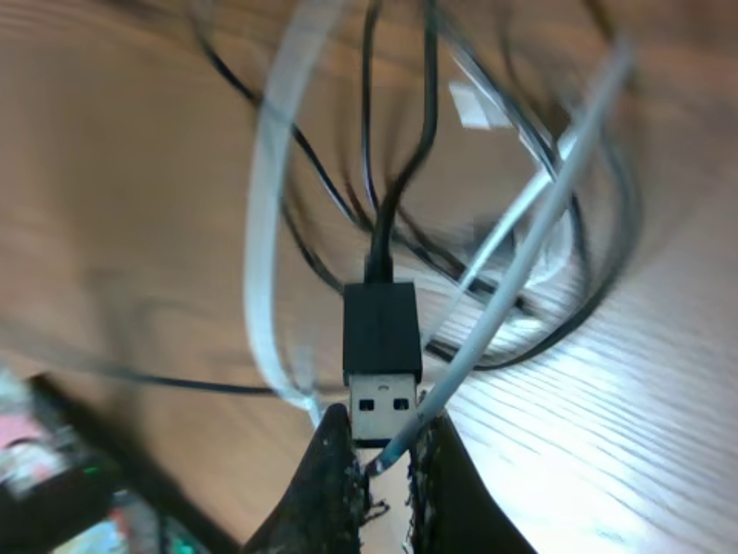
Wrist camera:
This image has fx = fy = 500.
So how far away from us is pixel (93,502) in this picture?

18.9 inches.

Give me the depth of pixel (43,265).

22.2 inches.

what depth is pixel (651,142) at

7.4 inches.

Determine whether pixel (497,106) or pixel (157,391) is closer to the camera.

Pixel (497,106).

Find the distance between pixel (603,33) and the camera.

7.5 inches.

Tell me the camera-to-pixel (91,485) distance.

19.1 inches.

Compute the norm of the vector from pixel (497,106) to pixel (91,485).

19.9 inches.

